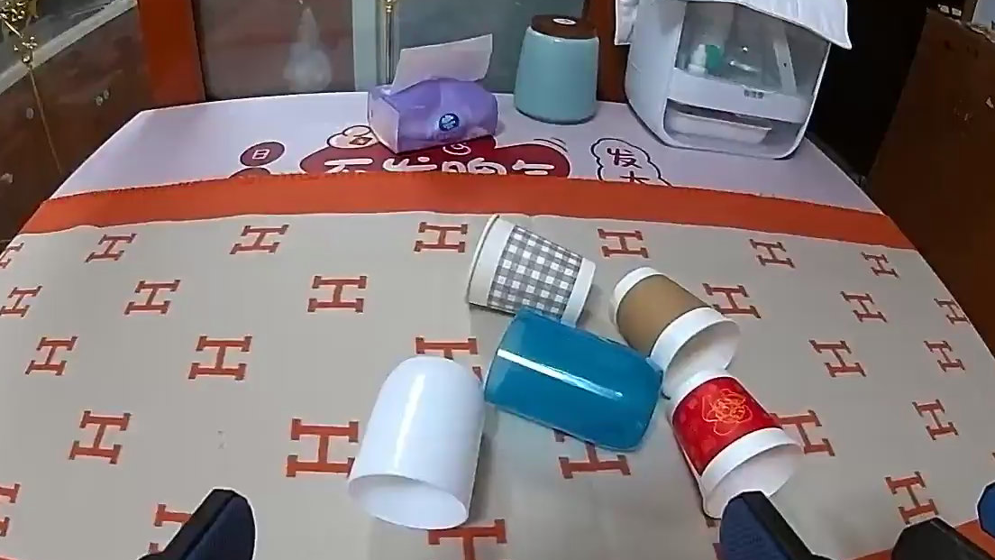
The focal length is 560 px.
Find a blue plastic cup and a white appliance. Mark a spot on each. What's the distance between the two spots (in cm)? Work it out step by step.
Blue plastic cup: pixel (561, 376), depth ≈ 32.9 cm
White appliance: pixel (731, 26), depth ≈ 57.7 cm
Offset across the image ≈ 50.4 cm
Depth offset = 57.7 - 32.9 = 24.8 cm
Distance = √(offset across the image² + depth offset²) = √(50.4² + 24.8²) = 56.2 cm
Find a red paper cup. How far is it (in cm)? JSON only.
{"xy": [735, 445], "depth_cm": 28.8}
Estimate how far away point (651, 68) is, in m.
0.641
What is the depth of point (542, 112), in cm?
70.0
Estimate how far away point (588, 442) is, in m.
0.358
